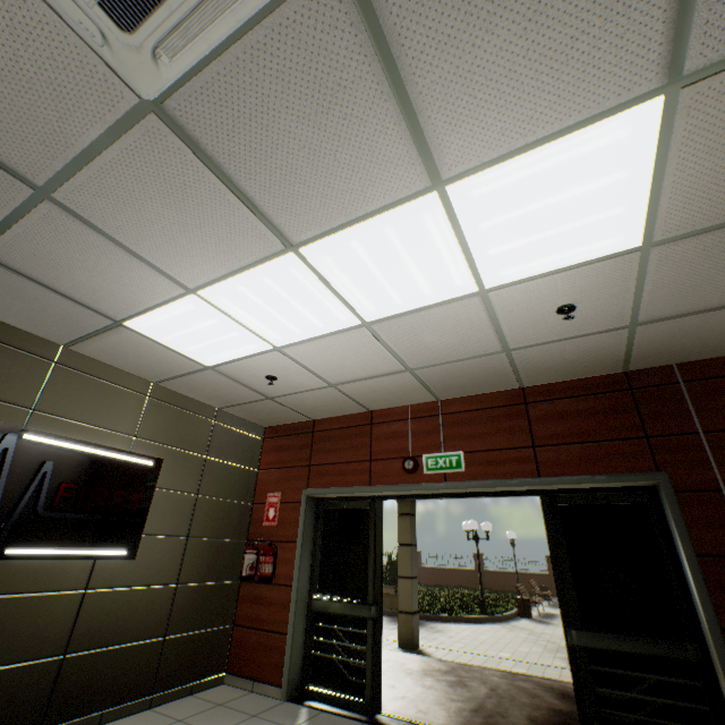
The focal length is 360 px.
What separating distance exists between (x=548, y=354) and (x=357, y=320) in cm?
191

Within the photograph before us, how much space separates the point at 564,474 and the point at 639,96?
10.6 feet

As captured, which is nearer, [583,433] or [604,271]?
[604,271]

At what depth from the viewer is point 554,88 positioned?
1520 mm

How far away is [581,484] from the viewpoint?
11.7 feet

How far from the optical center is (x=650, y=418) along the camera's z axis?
353 cm

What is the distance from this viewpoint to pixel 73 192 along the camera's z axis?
6.74 ft

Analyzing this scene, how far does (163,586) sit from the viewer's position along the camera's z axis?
414 centimetres

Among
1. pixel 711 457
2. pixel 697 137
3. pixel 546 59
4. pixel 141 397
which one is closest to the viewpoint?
pixel 546 59

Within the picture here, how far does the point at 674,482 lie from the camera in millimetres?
3250

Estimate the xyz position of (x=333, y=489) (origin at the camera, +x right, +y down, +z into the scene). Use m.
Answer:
(-0.39, 1.72, 4.89)

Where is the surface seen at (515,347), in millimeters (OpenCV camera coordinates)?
(1446, -144, 3416)

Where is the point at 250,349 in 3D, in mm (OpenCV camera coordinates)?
(-1120, -131, 3639)

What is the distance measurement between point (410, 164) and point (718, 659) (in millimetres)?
4110

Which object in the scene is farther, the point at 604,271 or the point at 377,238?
the point at 604,271

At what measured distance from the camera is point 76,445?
3.61 m

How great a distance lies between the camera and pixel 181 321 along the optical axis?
10.6 feet

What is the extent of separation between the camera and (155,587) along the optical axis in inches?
160

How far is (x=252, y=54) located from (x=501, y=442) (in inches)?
156

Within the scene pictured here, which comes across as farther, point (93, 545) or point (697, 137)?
point (93, 545)

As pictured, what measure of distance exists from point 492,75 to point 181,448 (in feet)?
15.9

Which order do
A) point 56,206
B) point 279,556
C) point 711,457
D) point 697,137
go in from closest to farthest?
point 697,137 → point 56,206 → point 711,457 → point 279,556

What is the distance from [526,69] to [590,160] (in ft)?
1.95
